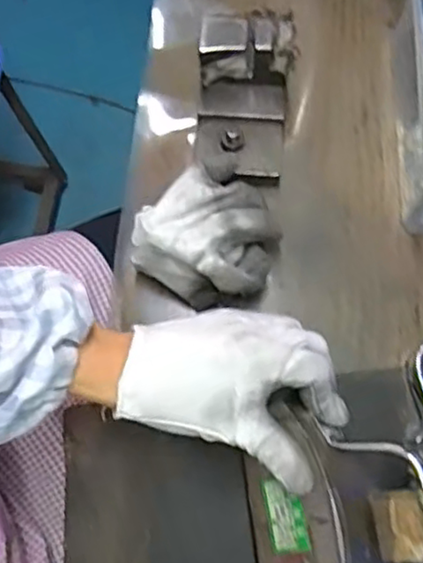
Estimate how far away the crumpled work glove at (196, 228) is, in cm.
45.0
